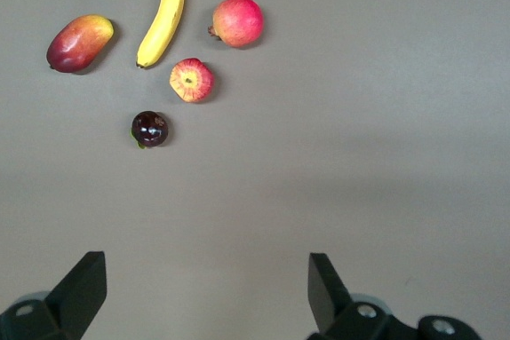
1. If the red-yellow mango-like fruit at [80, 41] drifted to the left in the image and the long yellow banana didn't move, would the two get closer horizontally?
no
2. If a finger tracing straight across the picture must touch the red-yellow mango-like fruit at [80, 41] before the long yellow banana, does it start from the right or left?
left
